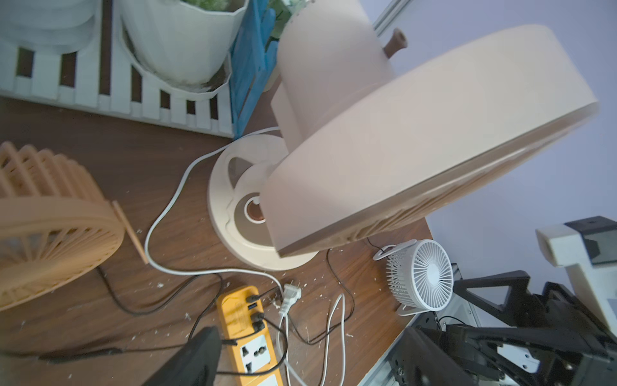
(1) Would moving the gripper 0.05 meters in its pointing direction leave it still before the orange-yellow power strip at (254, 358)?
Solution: yes
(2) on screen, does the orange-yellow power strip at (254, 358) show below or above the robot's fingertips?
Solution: below
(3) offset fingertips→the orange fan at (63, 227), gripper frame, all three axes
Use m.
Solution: 0.157 meters left, 0.015 meters up, 0.056 meters forward
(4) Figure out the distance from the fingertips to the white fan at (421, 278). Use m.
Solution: 0.361 meters
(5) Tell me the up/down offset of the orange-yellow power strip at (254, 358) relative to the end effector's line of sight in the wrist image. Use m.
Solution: 0.197 meters down
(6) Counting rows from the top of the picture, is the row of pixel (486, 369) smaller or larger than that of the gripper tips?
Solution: larger
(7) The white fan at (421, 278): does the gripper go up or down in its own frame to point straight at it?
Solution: down
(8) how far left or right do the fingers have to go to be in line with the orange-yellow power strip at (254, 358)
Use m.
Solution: 0.069 meters left
